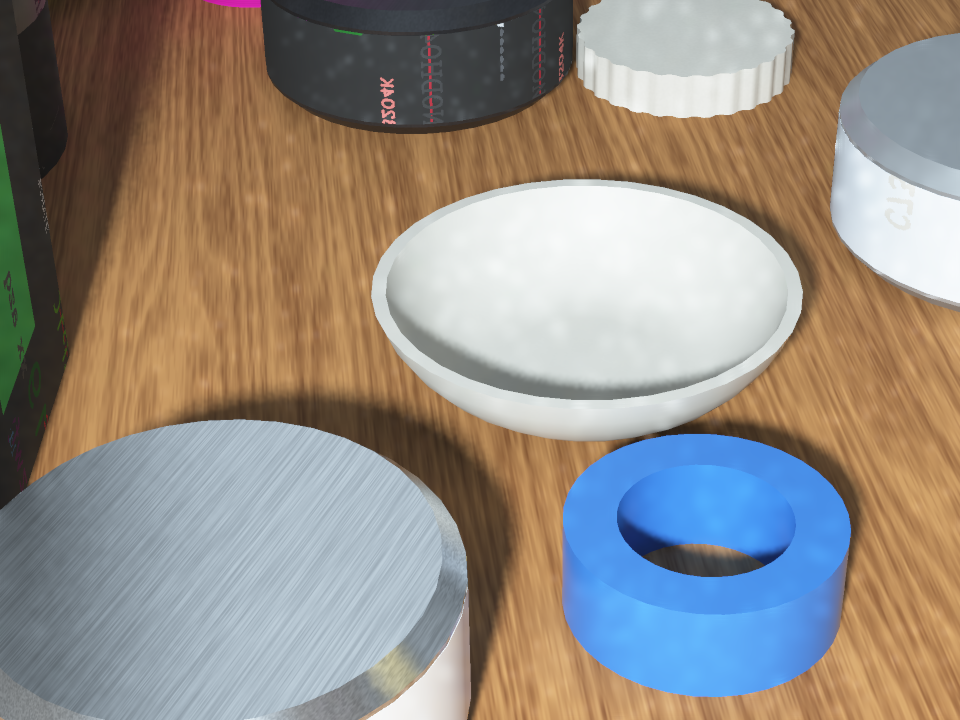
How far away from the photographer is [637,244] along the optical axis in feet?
1.457

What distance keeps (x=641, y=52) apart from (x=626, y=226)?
9.9cm

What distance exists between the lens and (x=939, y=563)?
1.218 feet

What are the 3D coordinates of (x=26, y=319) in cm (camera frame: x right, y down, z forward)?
(-9.1, -0.8, 39.5)

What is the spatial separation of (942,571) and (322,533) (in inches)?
4.77

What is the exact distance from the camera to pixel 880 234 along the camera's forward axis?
1.455 feet

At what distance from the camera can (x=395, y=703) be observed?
301 millimetres

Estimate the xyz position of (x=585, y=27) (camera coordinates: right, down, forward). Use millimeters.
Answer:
(29, -91, 542)

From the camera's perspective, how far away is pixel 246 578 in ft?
1.041

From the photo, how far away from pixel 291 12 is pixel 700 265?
5.49 inches

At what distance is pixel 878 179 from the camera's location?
438 mm

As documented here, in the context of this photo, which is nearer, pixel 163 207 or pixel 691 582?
pixel 691 582

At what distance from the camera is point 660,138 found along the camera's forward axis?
0.513 metres

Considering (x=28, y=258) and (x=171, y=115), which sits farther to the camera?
(x=171, y=115)

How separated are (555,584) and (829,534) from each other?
2.07 inches

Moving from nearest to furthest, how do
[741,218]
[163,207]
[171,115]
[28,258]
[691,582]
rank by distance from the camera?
[691,582] < [28,258] < [741,218] < [163,207] < [171,115]

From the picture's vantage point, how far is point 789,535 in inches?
14.12
